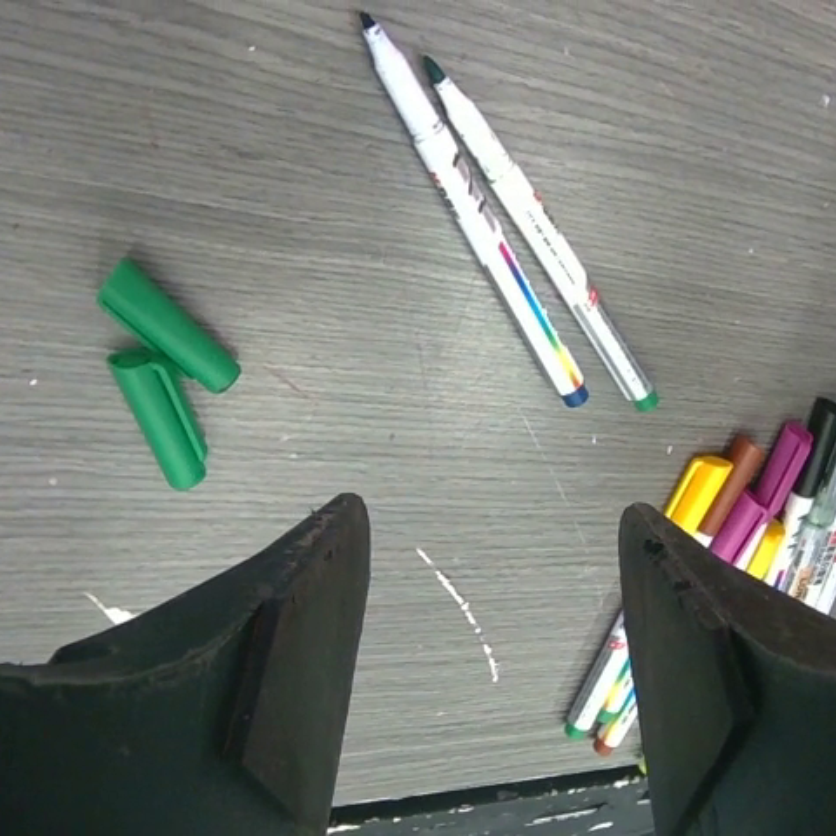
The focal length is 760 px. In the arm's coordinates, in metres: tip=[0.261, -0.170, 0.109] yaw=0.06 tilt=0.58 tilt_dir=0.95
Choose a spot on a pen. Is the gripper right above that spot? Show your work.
Pen: at (505, 178)
Going straight down, the gripper lands at: (375, 362)
Offset right in the picture ≈ 0.038 m
Offset up in the picture ≈ 0.053 m
Picture right, in the arm's axes = (cos(yaw), sin(yaw)) = (cos(0.06), sin(0.06)) = (0.998, 0.060)
Picture up, in the arm's axes = (-sin(yaw), cos(yaw)) = (-0.060, 0.998)
Move = offset right * picture right + offset up * picture up = 0.038 * (0.998, 0.060) + 0.053 * (-0.060, 0.998) = (0.035, 0.055) m
Goal = tip + move = (0.261, -0.170) + (0.035, 0.055) = (0.296, -0.115) m
Length of the move = sqrt(0.035^2 + 0.055^2) = 0.065 m
Lined up (within 0.02 m)? 0.065 >= 0.02, so no
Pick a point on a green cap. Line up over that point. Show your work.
Green cap: at (136, 303)
Going straight down, the gripper lands at: (375, 362)
Offset right in the picture ≈ -0.061 m
Offset up in the picture ≈ 0.028 m
Picture right, in the arm's axes = (cos(yaw), sin(yaw)) = (cos(0.06), sin(0.06)) = (0.998, 0.060)
Picture up, in the arm's axes = (-sin(yaw), cos(yaw)) = (-0.060, 0.998)
Move = offset right * picture right + offset up * picture up = -0.061 * (0.998, 0.060) + 0.028 * (-0.060, 0.998) = (-0.063, 0.024) m
Goal = tip + move = (0.261, -0.170) + (-0.063, 0.024) = (0.198, -0.146) m
Length of the move = sqrt((-0.063)^2 + 0.024^2) = 0.067 m
Already lined up (within 0.02 m)? 0.067 >= 0.02, so no
